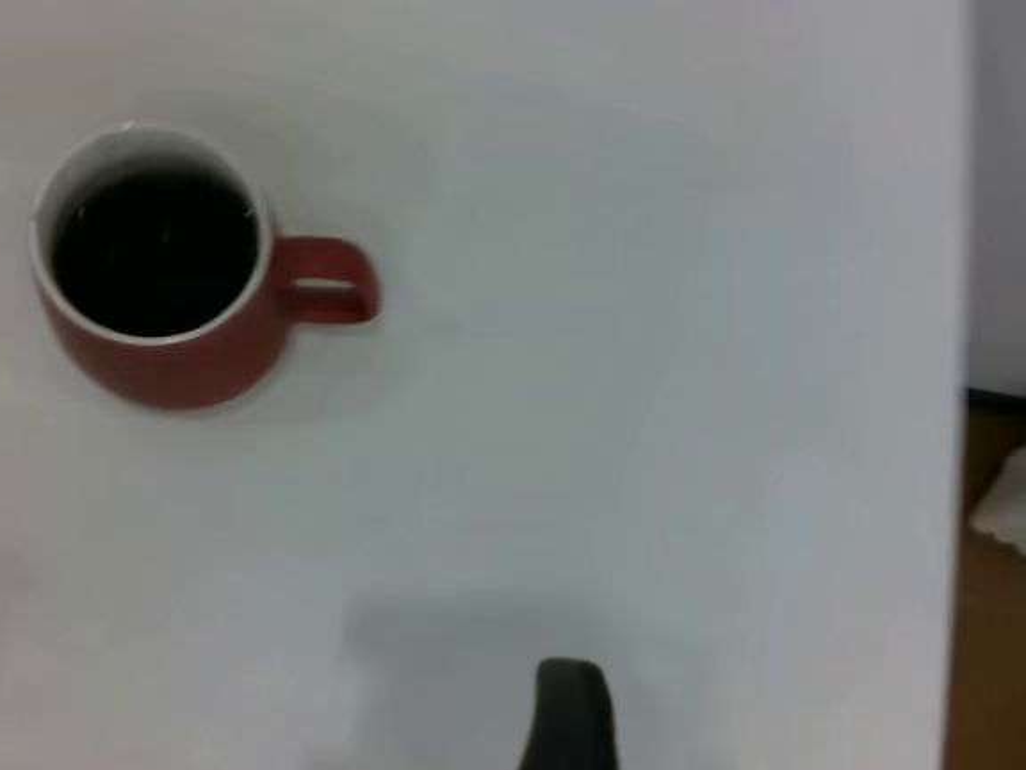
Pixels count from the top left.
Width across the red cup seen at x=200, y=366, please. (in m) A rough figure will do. 0.11 m.
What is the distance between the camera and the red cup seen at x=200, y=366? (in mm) 393 mm.
